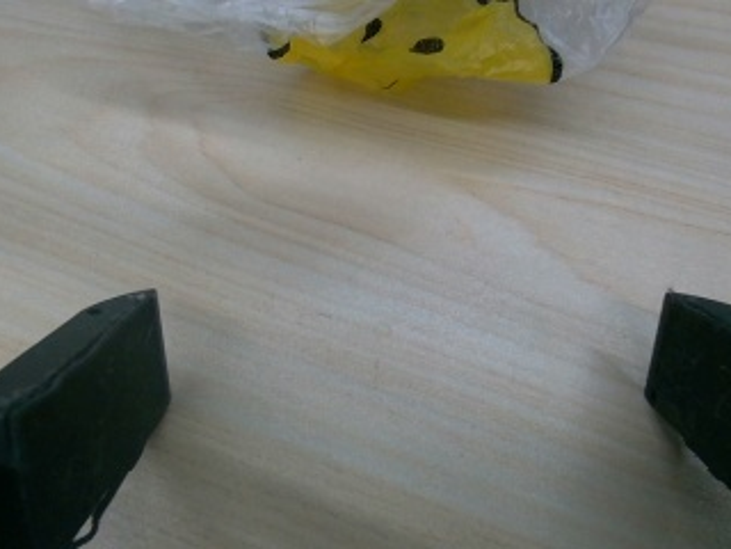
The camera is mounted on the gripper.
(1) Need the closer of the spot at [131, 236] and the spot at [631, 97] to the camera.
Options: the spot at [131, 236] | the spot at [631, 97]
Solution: the spot at [131, 236]
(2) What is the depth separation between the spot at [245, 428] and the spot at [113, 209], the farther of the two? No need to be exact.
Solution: 2 cm
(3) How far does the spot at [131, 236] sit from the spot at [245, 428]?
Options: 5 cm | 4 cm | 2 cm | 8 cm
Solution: 5 cm
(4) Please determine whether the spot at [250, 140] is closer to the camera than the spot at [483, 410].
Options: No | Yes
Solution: No
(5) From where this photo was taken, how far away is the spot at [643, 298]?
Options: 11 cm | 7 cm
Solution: 11 cm
